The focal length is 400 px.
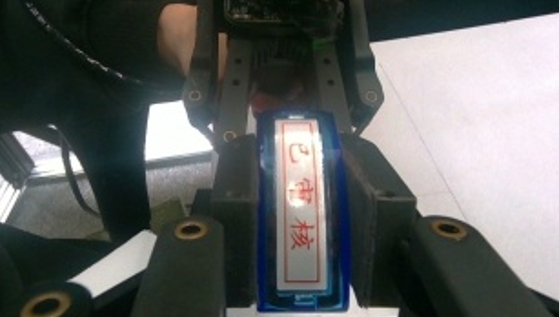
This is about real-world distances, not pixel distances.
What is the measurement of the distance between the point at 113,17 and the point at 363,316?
271mm

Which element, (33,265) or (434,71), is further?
(434,71)

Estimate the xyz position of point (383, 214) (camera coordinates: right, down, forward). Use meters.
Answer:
(0.019, 0.010, 0.075)

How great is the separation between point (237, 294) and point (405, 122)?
1.129ft

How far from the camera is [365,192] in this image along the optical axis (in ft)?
0.257

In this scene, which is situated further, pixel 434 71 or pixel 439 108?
pixel 434 71

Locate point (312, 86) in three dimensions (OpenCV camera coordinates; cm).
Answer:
(1.4, -3.0, 16.7)

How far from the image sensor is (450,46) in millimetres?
477

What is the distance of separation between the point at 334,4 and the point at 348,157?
10.0cm

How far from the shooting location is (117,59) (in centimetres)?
28.6

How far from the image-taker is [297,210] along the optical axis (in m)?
0.085

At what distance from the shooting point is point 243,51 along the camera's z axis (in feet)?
0.535

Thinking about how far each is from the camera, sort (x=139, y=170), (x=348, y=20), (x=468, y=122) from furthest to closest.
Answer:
1. (x=139, y=170)
2. (x=468, y=122)
3. (x=348, y=20)

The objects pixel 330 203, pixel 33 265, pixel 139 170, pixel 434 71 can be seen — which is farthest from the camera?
pixel 139 170

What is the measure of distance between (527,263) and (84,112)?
1.162ft

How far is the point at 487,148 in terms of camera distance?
0.358m

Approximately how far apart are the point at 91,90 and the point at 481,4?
3.510ft

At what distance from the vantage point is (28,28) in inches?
11.08

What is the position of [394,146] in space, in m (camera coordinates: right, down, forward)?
(0.105, -0.011, 0.371)

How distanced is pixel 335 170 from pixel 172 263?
4.3 centimetres

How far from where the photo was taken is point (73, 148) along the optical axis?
0.441 meters

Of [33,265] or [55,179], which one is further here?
[55,179]

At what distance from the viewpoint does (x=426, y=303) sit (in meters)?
0.069
